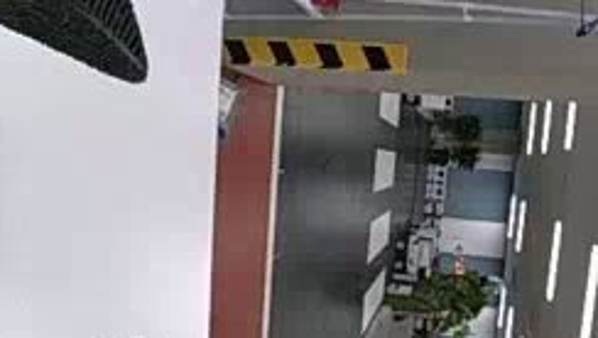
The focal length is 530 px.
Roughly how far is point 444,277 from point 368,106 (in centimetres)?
478.0

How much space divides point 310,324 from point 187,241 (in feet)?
12.937

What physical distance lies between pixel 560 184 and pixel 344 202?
508.0 cm

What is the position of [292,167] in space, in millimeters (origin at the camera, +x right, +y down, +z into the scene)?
(-30, -2, 3564)

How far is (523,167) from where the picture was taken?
35.245ft

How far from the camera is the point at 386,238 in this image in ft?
26.368

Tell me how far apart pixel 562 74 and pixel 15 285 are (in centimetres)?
196.1

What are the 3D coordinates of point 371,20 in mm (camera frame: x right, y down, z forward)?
(276, -551, 2014)

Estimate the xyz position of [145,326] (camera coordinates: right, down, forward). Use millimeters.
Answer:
(-120, 126, 426)

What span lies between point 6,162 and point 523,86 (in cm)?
224.6

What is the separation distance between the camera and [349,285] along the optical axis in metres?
5.599

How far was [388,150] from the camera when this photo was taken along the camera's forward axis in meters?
7.506

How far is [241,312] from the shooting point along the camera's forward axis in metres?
3.012

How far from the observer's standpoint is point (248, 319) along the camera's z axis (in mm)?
3094

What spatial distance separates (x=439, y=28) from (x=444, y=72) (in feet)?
0.557

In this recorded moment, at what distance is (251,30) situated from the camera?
2.153 m

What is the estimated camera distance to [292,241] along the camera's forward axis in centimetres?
367.9

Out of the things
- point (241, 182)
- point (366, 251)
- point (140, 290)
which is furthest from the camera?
point (366, 251)

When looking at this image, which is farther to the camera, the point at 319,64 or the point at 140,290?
the point at 319,64

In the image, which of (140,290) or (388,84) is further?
(388,84)

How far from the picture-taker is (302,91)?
3642mm

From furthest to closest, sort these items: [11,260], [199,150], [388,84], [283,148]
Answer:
[283,148], [388,84], [199,150], [11,260]

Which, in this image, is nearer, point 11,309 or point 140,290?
point 11,309
